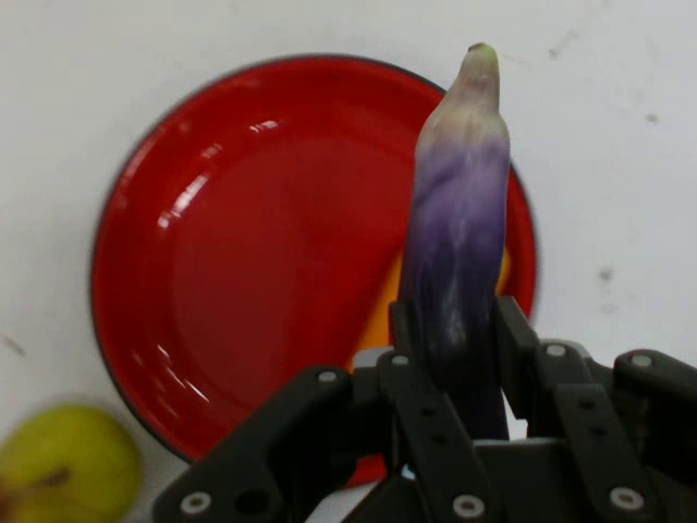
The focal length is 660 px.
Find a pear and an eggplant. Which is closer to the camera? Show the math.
Pear: pixel (65, 463), depth ≈ 31.8 cm
Eggplant: pixel (456, 229), depth ≈ 17.7 cm
Compare the depths: 17.7 < 31.8
Answer: eggplant
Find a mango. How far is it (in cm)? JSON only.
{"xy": [376, 316], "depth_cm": 37.4}
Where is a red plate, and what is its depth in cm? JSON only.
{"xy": [263, 282], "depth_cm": 38.6}
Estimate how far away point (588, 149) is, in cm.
39.7
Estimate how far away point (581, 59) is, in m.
0.406
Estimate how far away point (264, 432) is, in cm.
12.3
